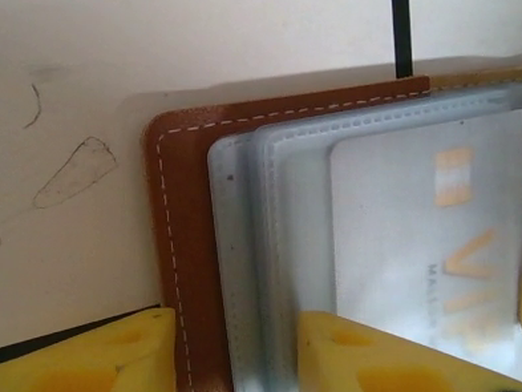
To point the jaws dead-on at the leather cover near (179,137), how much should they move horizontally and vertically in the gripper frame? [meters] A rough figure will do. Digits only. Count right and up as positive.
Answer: [-0.01, 0.03]
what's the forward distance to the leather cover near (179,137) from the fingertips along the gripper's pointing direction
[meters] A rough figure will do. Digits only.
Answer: 0.01
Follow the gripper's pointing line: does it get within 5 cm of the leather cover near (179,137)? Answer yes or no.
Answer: yes
